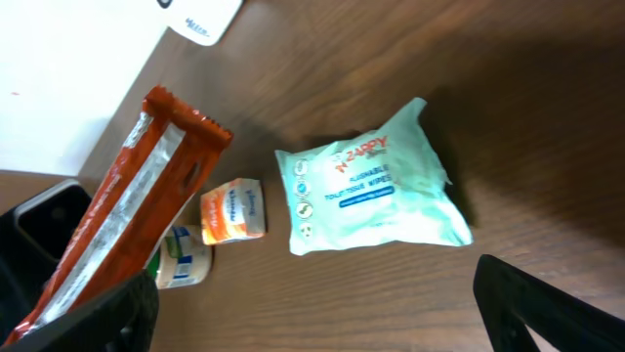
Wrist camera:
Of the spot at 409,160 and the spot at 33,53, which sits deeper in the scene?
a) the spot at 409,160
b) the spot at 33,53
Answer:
b) the spot at 33,53
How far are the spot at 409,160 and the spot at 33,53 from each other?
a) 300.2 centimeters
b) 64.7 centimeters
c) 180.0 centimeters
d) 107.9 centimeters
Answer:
b) 64.7 centimeters
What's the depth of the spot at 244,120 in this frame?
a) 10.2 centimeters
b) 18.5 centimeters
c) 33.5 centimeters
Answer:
c) 33.5 centimeters
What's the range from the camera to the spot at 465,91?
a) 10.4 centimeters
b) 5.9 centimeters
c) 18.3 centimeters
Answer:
c) 18.3 centimeters
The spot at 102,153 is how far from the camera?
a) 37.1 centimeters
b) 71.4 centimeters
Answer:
b) 71.4 centimeters
